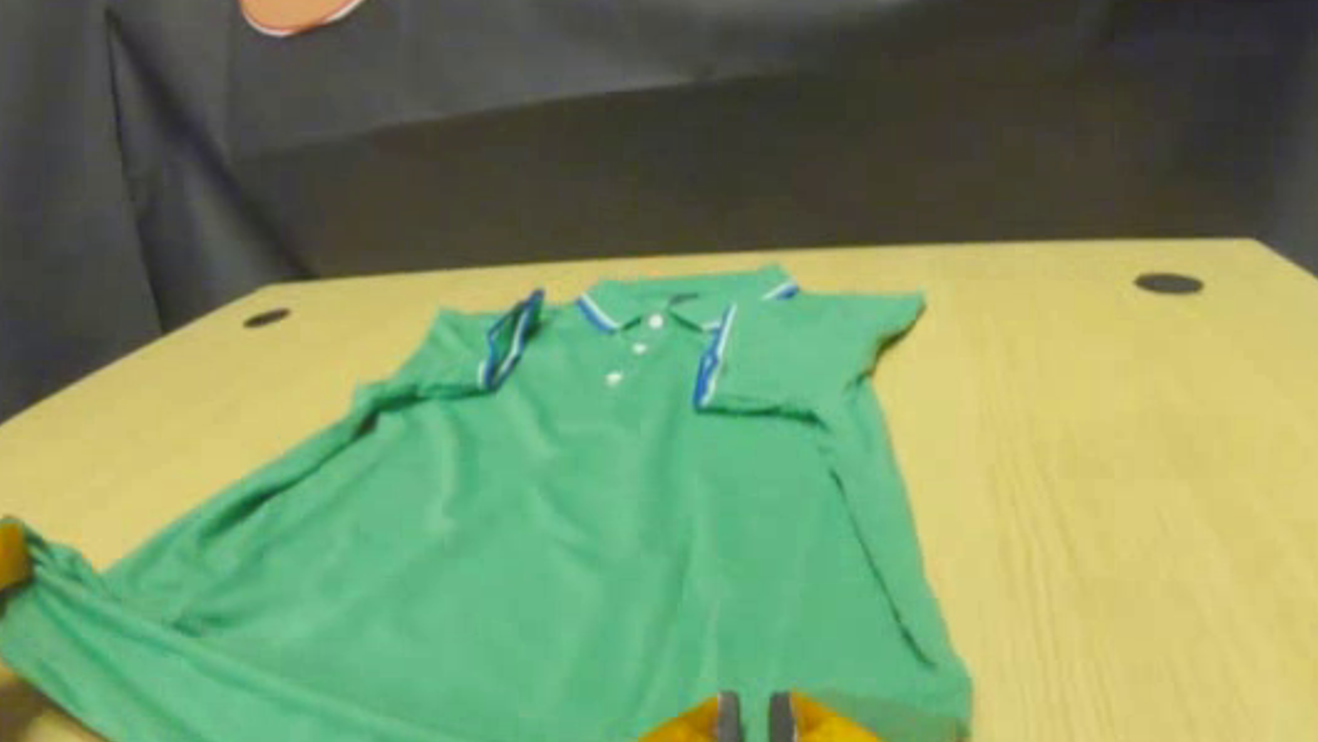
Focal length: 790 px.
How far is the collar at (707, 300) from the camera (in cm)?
61.1
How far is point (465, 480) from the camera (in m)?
0.39
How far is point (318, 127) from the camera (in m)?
0.76
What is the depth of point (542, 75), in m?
0.69
